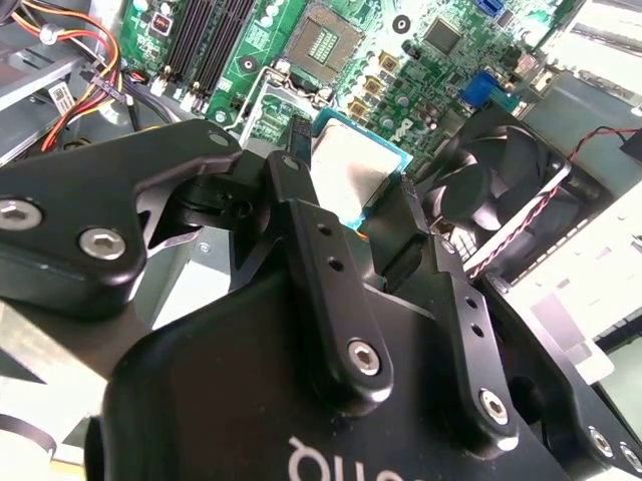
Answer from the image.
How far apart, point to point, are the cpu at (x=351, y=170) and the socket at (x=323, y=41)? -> ~155 millimetres
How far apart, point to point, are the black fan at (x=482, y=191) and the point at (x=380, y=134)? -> ~116 millimetres
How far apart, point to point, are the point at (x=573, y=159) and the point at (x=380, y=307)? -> ~162 millimetres
